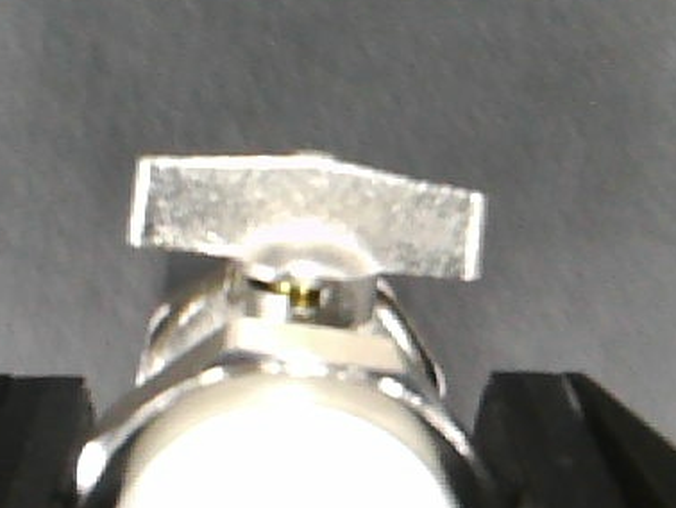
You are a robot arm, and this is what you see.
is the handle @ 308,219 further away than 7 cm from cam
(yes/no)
Yes
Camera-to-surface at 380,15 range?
~17.3 cm
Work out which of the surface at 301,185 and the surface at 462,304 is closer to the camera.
The surface at 301,185
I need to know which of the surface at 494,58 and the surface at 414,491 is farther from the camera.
The surface at 494,58
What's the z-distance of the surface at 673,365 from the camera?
~19.1 cm
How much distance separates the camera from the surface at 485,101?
~17.8 cm
